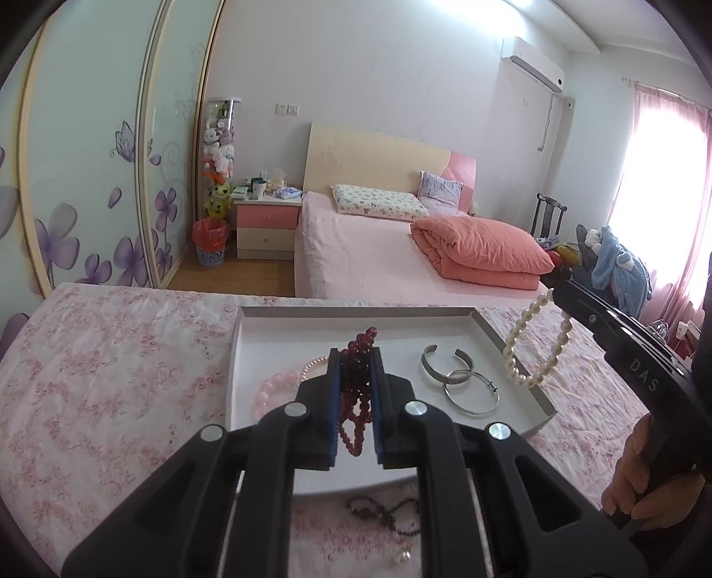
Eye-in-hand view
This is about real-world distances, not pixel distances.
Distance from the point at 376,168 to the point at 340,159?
29.7 cm

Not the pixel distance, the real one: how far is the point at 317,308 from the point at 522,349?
32.5 cm

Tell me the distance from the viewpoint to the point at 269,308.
30.2 cm

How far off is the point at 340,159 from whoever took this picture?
191.3 cm

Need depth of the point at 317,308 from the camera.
31.9 cm

